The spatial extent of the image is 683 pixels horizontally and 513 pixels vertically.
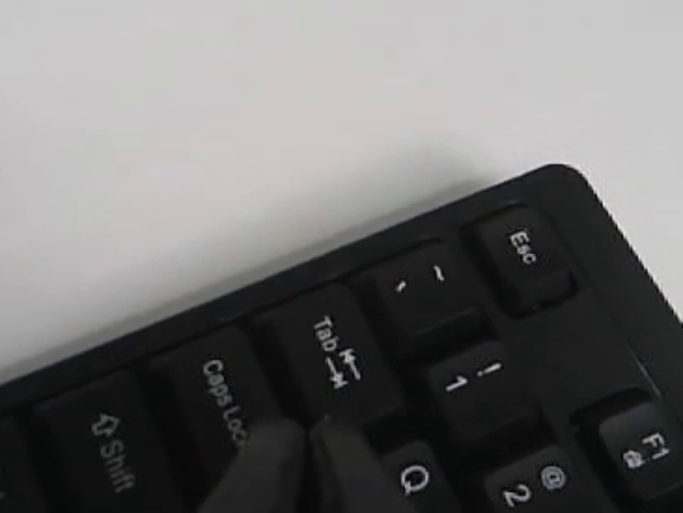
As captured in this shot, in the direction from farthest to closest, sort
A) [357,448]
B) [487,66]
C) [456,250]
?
[487,66]
[456,250]
[357,448]

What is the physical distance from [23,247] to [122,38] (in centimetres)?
5.3

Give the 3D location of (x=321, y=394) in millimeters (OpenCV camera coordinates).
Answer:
(-3, 22, 146)

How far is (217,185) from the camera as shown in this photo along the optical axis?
184 millimetres

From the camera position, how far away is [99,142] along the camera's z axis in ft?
0.61

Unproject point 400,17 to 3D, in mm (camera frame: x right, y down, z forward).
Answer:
(13, -53, 207)

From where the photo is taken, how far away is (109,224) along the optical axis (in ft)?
0.58

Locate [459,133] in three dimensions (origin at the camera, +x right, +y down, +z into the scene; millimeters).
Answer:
(25, -26, 196)

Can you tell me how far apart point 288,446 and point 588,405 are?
0.07 meters

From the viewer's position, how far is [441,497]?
5.54 inches

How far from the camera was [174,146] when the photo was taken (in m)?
0.19

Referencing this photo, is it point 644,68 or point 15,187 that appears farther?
point 644,68

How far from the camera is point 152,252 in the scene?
17.5 cm

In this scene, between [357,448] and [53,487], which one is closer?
[357,448]

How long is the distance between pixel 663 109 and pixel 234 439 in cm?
12.2

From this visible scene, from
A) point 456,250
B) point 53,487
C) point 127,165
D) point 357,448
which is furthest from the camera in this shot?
point 127,165

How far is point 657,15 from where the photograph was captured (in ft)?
0.71

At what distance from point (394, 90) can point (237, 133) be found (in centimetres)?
3.5

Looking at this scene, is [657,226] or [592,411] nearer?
[592,411]

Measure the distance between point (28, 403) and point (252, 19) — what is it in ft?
0.33

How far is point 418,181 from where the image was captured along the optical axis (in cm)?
18.9

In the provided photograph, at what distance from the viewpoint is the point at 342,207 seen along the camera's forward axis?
0.18m

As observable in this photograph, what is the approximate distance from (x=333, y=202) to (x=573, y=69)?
0.210 ft
